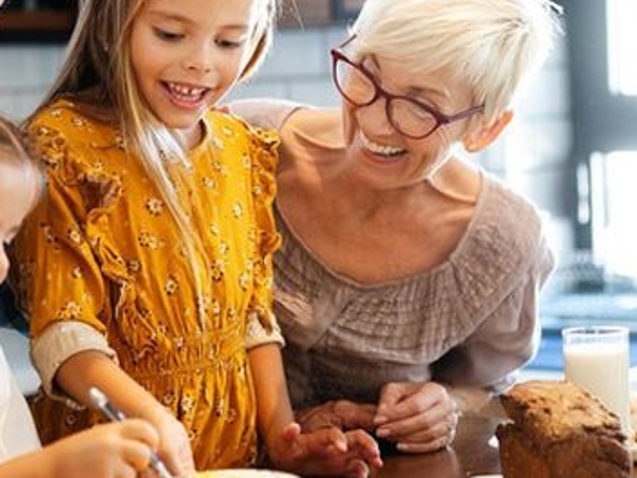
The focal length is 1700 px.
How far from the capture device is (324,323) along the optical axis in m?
2.48

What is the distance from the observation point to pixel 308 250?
2514 mm

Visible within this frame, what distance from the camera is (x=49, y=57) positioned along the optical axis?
16.0 feet

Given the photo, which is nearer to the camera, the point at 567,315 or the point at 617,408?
the point at 617,408

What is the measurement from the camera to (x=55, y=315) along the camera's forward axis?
2016 millimetres

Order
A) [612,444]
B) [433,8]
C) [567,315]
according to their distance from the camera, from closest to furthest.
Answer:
[612,444]
[433,8]
[567,315]

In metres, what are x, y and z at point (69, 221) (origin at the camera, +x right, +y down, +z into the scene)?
(-0.31, -0.02, 2.07)

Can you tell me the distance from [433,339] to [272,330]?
0.92ft

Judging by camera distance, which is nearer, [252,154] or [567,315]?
[252,154]

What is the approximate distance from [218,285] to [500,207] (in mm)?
538

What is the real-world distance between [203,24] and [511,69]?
499 millimetres

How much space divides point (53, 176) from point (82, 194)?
0.18ft

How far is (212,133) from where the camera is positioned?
2372 mm

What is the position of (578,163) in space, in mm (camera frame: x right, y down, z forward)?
(839, -244, 5582)

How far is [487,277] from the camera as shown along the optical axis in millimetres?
2534

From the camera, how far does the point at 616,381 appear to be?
2226mm

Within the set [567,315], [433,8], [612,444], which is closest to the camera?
[612,444]

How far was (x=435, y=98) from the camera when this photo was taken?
2.38 meters

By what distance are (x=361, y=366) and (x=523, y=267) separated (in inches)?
11.4

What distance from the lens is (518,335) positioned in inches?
102

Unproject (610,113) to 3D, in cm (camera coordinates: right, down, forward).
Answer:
(94, -40, 554)

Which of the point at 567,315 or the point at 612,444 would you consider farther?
the point at 567,315

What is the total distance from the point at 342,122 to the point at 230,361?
477 mm
